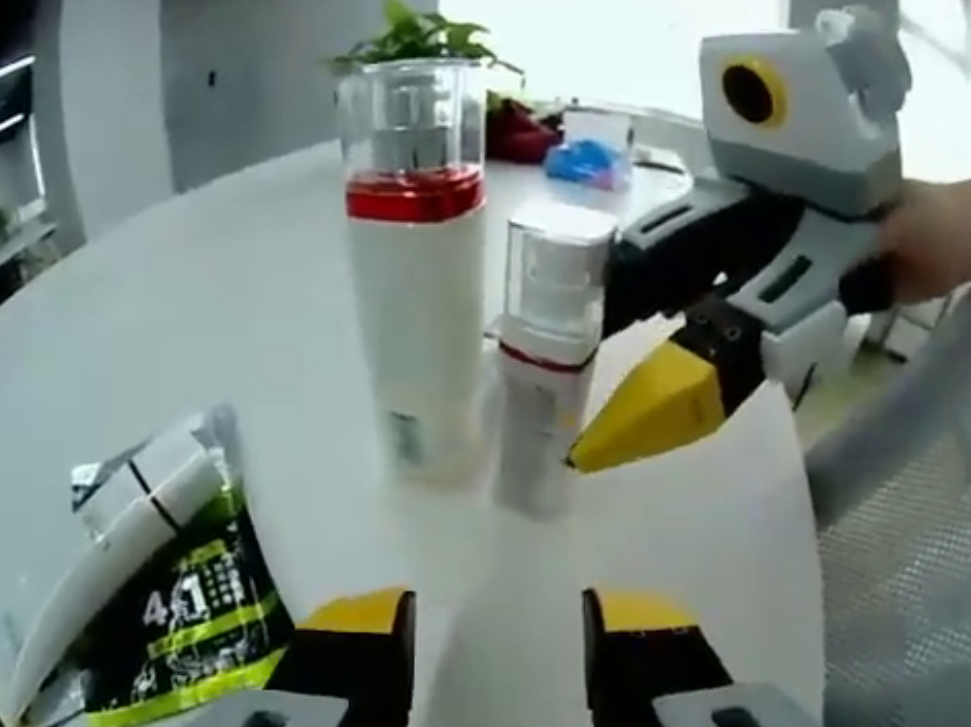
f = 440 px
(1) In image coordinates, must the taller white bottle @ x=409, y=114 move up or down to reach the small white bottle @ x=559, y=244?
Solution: down
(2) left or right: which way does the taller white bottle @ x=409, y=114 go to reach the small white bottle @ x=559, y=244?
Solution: right
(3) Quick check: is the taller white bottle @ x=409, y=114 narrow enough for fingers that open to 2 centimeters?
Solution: no
